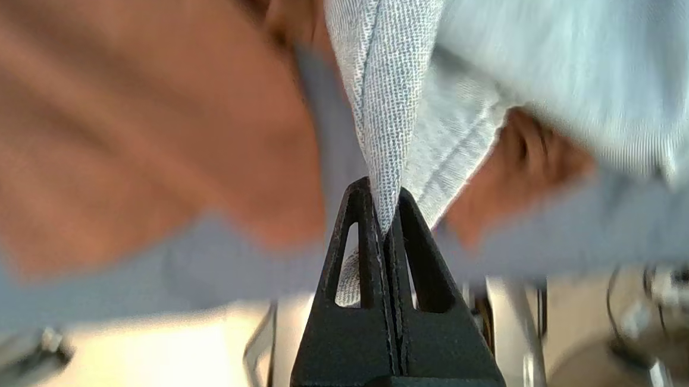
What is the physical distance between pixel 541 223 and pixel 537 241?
18 mm

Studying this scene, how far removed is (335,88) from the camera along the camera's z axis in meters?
0.257

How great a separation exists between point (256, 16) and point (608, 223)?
0.339 m

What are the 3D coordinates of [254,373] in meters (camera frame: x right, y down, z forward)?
(-0.171, 0.344, 0.728)

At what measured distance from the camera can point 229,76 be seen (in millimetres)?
225

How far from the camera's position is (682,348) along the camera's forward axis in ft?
3.746

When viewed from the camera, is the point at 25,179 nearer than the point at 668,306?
Yes

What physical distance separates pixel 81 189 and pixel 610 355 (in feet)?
4.472

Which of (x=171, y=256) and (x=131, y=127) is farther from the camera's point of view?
(x=171, y=256)

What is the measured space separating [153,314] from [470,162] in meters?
0.264

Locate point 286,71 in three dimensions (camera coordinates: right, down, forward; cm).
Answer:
(-3.4, -7.2, 23.0)

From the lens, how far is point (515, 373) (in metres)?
0.737

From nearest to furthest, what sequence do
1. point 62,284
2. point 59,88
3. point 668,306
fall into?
point 59,88 → point 62,284 → point 668,306

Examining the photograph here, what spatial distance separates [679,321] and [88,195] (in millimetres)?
1510

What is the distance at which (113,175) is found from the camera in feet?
0.759

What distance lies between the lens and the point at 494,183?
278 mm

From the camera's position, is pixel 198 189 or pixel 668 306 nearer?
pixel 198 189

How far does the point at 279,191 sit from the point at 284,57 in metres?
0.079

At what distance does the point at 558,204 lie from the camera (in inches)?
12.58

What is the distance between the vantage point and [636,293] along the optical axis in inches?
43.60

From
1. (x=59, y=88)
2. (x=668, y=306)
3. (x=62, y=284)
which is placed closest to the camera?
(x=59, y=88)

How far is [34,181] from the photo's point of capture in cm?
22.0

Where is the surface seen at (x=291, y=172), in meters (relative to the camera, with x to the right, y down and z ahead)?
(-0.032, -0.012, 0.235)
